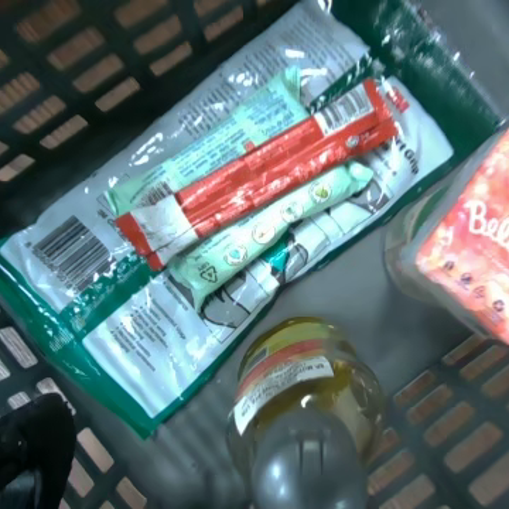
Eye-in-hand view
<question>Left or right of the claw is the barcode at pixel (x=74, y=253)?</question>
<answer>Left.</answer>
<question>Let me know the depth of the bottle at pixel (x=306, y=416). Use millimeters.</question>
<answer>126 mm.</answer>
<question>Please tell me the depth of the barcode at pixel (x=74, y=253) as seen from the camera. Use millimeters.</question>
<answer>252 mm.</answer>
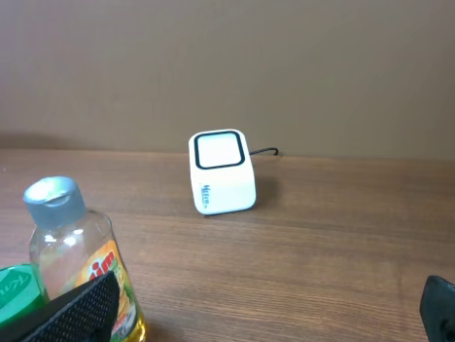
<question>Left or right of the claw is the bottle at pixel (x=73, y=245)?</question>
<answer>Left.</answer>
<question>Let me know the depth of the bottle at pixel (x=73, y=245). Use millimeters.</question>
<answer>214 mm.</answer>
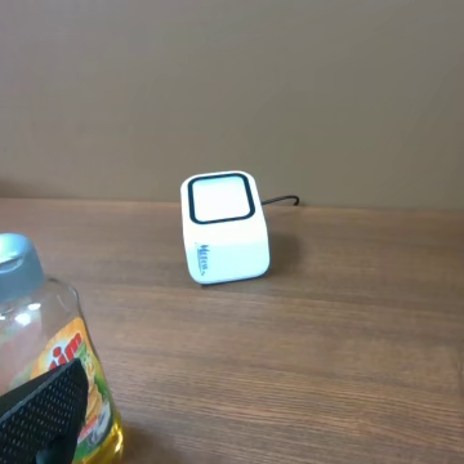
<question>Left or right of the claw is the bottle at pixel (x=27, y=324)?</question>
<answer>Left.</answer>
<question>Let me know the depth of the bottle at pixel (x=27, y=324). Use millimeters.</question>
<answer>213 mm.</answer>
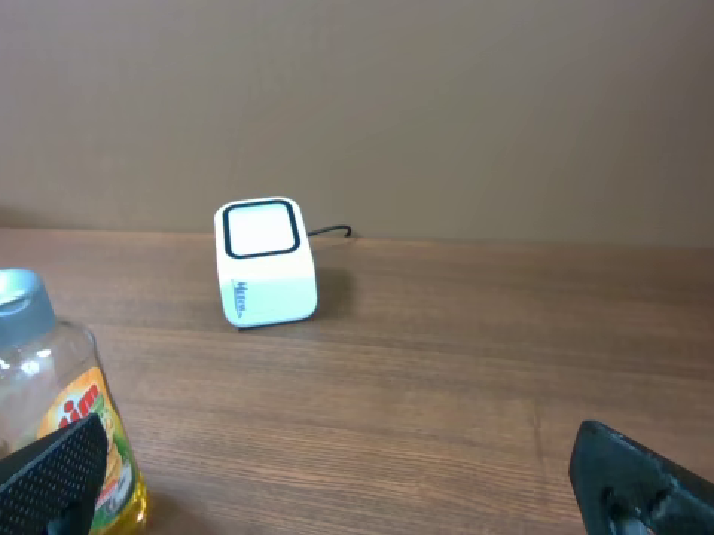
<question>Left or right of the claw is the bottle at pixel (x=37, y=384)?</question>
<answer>Left.</answer>
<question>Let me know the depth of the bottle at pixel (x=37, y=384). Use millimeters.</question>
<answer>214 mm.</answer>
